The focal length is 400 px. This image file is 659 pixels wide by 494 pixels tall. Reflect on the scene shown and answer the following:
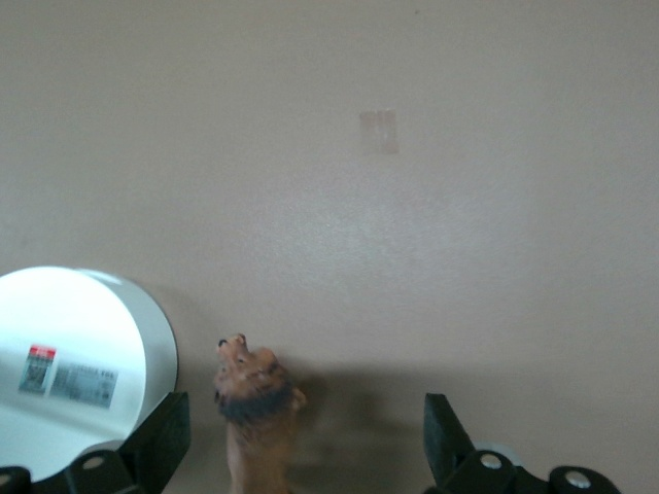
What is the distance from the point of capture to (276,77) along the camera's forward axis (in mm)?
256

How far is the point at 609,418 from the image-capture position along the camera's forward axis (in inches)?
8.68

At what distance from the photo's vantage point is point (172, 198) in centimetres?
24.9

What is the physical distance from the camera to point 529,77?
24.7 centimetres

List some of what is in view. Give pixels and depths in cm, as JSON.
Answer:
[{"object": "stand", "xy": [73, 381], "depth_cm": 21.2}, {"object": "lion", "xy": [253, 413], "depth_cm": 17.3}]

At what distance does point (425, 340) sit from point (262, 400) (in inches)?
4.06

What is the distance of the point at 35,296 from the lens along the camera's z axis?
0.693ft

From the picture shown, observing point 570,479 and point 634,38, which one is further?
point 634,38

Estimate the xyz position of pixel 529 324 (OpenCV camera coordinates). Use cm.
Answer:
(11.4, 4.2, 22.9)

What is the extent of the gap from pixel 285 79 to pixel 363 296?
0.15 meters

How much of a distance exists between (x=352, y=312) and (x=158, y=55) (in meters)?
0.21

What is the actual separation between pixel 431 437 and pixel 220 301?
148 millimetres

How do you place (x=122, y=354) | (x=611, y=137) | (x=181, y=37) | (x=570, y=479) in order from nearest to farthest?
(x=570, y=479) < (x=122, y=354) < (x=611, y=137) < (x=181, y=37)

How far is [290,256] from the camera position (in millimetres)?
241

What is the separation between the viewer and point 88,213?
25.0 cm

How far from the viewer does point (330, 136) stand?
0.817 feet

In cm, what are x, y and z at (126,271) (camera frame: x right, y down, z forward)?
(-12.7, 1.2, 24.5)

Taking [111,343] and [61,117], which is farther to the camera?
[61,117]
